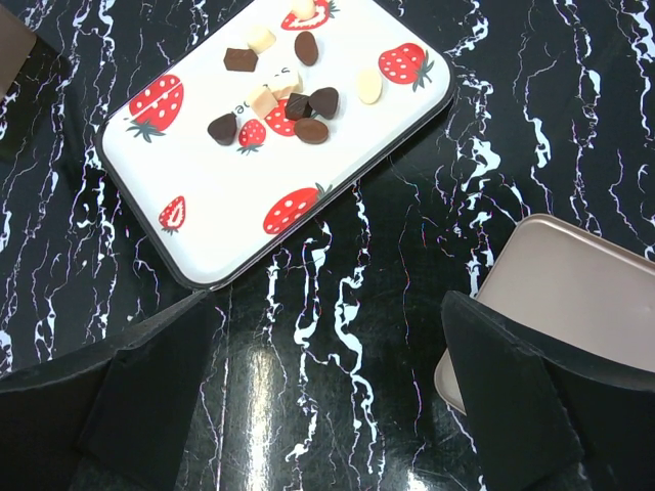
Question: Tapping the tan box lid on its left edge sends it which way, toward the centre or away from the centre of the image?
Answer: away from the centre

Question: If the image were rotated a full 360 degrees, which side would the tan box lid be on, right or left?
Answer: right

